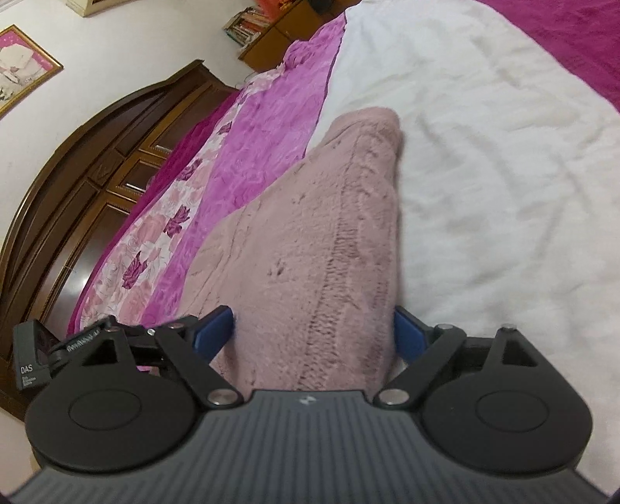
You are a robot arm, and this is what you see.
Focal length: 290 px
Of the dark wooden headboard @ (77, 174) and the white sheet @ (484, 174), the more remote from the camera is the dark wooden headboard.
The distance from the camera to the point at (545, 341) is 0.075 metres.
The distance from the camera to the point at (409, 147) comes out to 0.208 metres.
Between the point at (365, 352) and the point at (91, 147), the one closer to the camera is the point at (365, 352).
As for the point at (317, 161) and the point at (416, 92), the farther away is the point at (416, 92).
In this image, the depth of the point at (175, 128) is roughly 1.244 metres.
The dark wooden headboard @ (77, 174) and the white sheet @ (484, 174) are 1.344 metres apart.
